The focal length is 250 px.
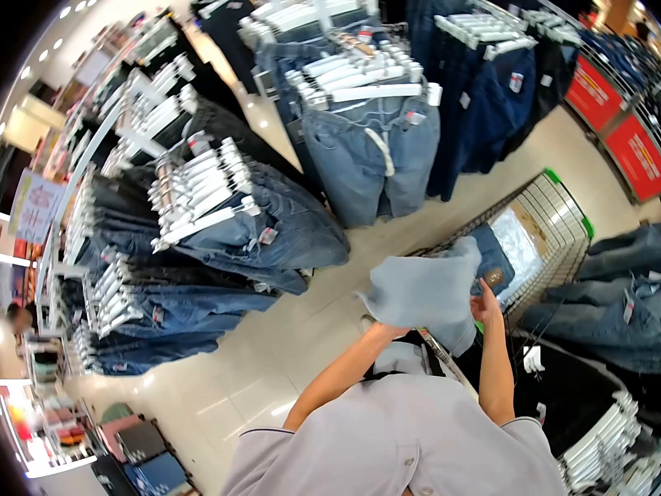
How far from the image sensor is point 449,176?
1.275 meters

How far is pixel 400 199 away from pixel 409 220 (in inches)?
11.70

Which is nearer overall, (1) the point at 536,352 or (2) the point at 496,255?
(1) the point at 536,352

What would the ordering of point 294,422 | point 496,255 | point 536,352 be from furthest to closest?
point 496,255 > point 536,352 > point 294,422

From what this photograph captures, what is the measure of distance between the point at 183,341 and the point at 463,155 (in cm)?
187.4

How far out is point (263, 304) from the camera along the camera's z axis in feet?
4.972

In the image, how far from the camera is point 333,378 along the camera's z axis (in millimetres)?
387

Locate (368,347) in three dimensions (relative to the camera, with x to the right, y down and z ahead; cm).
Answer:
(6.0, 15.9, 38.0)

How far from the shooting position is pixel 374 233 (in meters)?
1.583

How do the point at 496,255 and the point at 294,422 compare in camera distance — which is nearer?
the point at 294,422

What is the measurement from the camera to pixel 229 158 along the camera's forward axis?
54.9cm

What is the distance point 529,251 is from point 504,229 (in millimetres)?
179

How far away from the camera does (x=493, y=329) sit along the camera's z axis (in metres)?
0.487

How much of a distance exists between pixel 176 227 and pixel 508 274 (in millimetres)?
1186

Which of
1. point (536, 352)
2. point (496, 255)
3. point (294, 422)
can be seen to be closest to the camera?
point (294, 422)

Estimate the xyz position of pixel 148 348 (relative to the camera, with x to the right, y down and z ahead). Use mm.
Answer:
(-950, 484, 974)

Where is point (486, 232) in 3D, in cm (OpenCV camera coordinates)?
(65.2, -7.3, 91.5)

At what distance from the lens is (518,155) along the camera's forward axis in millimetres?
1373

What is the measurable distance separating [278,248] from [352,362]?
20.93 inches

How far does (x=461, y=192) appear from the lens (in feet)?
4.899

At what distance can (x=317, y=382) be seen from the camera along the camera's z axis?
400mm

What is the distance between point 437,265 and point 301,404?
333 millimetres
